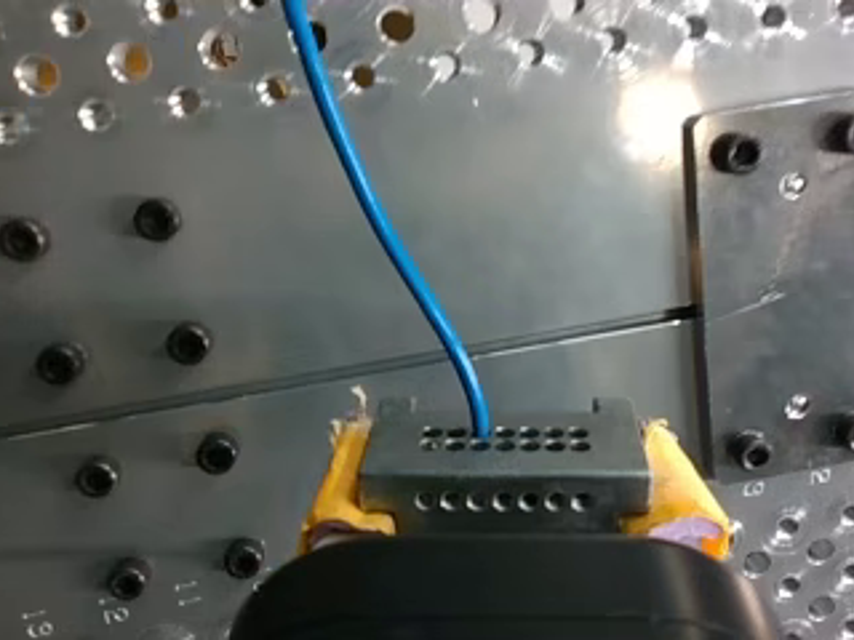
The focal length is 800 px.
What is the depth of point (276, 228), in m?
0.194
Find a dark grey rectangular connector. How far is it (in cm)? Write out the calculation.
Pixel: (545, 478)
Edges: (364, 466), (647, 466)
Size in the image = 647 - 364 = 283 px
Real size ≈ 3.9 cm
Distance = focal length * real size / size in the image = 800 * 3.9 / 283 = 11.0 cm
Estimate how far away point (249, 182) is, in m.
0.191
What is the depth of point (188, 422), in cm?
20.5
